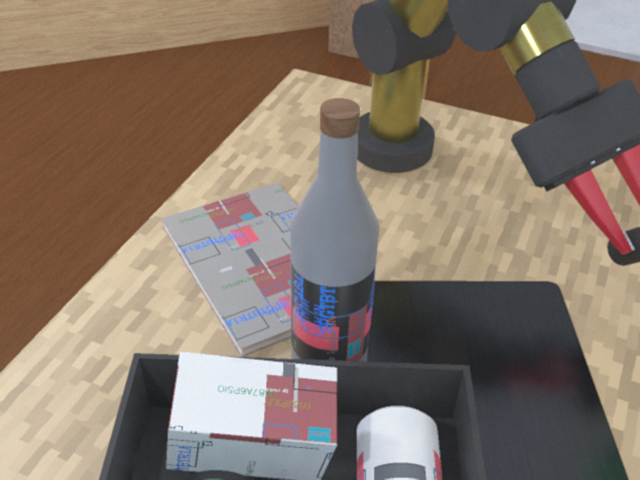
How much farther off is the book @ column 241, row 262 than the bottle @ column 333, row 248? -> 24 cm.
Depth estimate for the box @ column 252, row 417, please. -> 57 cm.
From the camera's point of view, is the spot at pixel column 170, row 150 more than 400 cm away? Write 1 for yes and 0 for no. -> 0
